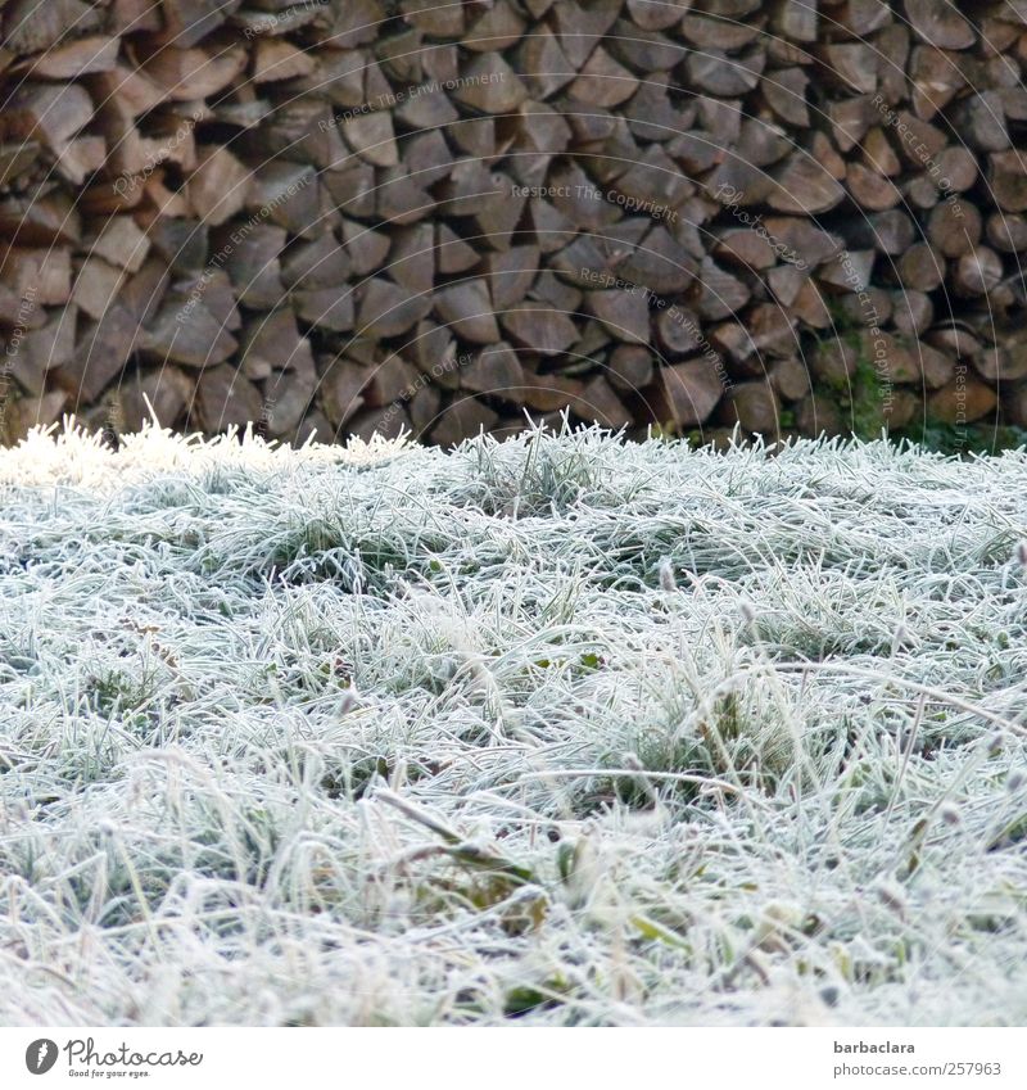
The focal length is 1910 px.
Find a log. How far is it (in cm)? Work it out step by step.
Pixel: (687, 393)
Opposite edges: (664, 423), (710, 363)
Size in pixels = sqrt((710 - 664)^2 + (423 - 363)^2) = 76 px
True size ≈ 13.0 cm
Depth = focal length * true size / size in pixels = 1910 * 13.0 / 76 = 326.7 cm
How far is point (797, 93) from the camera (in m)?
3.296
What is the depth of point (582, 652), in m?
1.991
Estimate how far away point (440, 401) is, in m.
3.253
